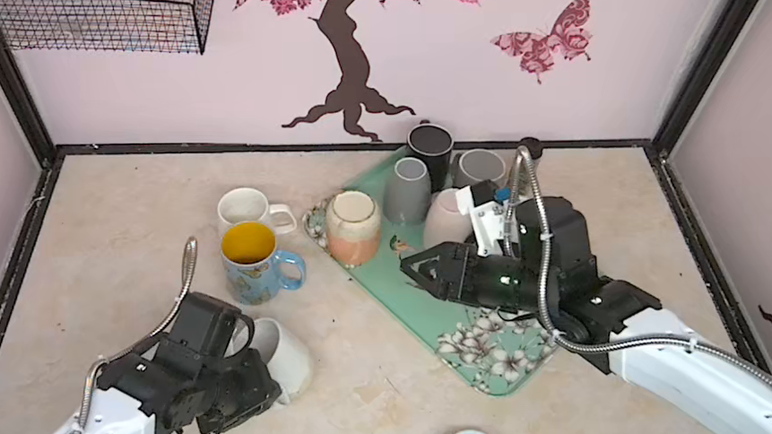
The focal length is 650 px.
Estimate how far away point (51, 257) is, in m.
1.073
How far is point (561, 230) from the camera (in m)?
0.625
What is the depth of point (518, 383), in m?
0.931
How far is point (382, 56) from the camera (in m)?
1.147
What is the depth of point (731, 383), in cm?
50.6
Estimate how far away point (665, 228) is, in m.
1.116
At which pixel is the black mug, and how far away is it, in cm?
(430, 141), 111.1 cm
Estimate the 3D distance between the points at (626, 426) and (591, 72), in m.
0.617
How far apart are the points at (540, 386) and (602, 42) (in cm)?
61.3
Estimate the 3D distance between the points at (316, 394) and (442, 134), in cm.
49.0
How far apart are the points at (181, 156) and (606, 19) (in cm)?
79.3
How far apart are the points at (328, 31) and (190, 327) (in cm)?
63.0
